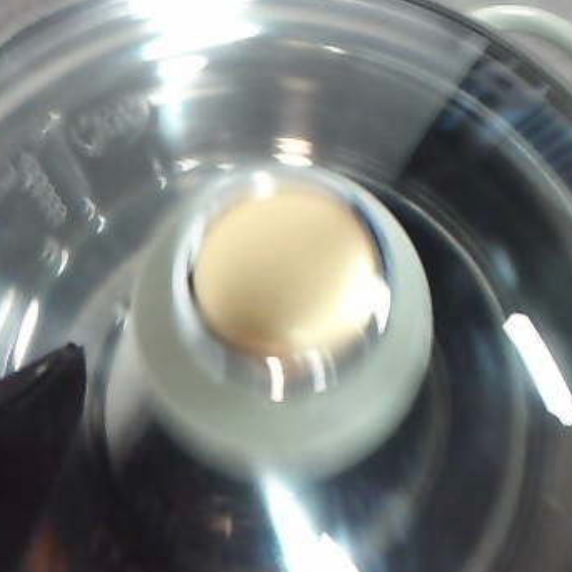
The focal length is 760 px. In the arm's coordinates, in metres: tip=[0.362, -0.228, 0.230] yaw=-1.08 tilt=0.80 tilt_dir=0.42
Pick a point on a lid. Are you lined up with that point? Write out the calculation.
Lid: pixel (247, 294)
Where the gripper would land if it went straight down: (326, 410)
Gap right in the picture ≈ -0.018 m
Gap up in the picture ≈ 0.020 m
Picture right, in the arm's axes = (cos(yaw), sin(yaw)) = (cos(-1.08), sin(-1.08)) = (0.471, -0.882)
Picture up, in the arm's axes = (-sin(yaw), cos(yaw)) = (0.882, 0.471)
Move = gap right · picture right + gap up · picture up = -0.018 · (0.471, -0.882) + 0.020 · (0.882, 0.471) = (0.009, 0.025) m
Goal = tip + move = (0.362, -0.228) + (0.009, 0.025) = (0.371, -0.203) m
Length of the move = √(0.009² + 0.025²) = 0.027 m
Lined up (within 0.02 m)? 0.027 ≥ 0.02, so no
